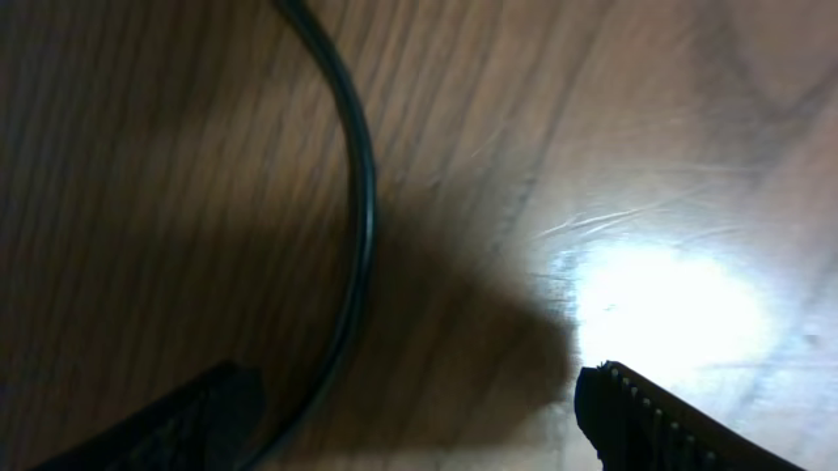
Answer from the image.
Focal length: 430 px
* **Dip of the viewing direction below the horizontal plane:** 82°
